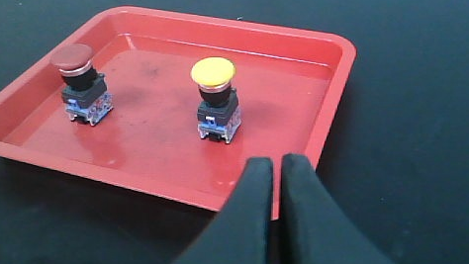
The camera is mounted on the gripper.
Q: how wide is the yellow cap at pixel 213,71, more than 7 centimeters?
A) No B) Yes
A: A
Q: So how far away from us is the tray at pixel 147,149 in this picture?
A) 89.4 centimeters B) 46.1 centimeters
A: B
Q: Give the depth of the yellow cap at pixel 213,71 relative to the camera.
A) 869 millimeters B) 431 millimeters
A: B
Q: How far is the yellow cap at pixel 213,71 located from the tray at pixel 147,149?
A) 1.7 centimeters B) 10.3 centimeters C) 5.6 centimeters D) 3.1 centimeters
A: B
